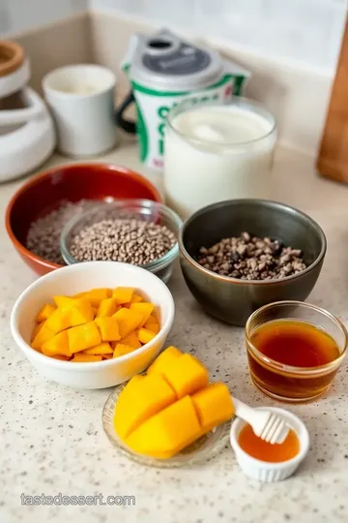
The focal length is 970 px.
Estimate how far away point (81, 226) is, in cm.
93.6
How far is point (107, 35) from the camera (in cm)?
119.2
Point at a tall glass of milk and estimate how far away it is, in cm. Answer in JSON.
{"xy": [217, 153], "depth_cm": 90.4}
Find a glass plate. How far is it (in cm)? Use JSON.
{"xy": [177, 460], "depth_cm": 74.0}
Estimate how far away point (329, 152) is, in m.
1.022
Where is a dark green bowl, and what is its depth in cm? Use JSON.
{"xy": [260, 225], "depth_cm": 89.8}
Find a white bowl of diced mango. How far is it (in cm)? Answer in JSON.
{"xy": [94, 323], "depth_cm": 78.7}
